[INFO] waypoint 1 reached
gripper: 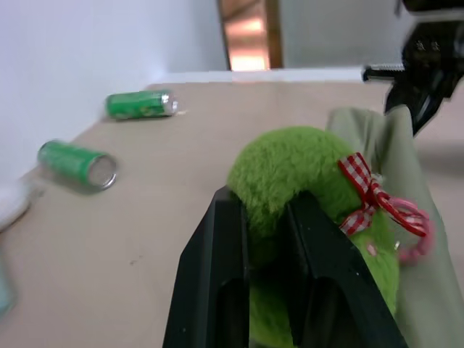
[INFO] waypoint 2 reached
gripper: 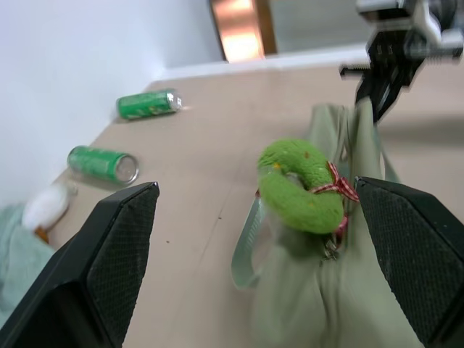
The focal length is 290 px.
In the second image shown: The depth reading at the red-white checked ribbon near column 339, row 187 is 0.196 meters.
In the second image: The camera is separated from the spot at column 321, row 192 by 0.190 meters.
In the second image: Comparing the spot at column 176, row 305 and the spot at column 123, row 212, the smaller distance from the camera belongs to the spot at column 123, row 212.
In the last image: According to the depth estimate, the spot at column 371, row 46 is 0.287 meters from the camera.
